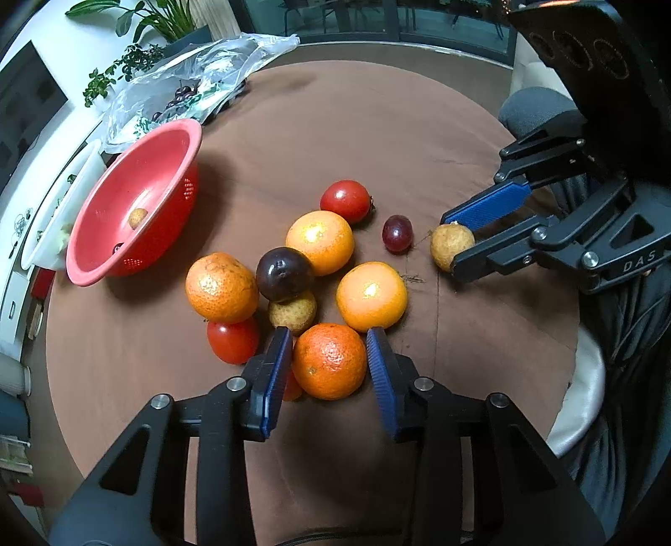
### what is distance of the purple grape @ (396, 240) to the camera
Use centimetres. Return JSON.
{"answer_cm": 14.7}

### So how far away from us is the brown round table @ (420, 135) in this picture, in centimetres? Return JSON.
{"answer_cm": 20.6}

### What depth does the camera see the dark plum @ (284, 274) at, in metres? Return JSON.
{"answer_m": 0.118}

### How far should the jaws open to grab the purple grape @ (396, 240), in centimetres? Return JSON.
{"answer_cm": 2.0}

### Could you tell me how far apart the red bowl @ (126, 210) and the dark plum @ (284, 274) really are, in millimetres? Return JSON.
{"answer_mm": 266}

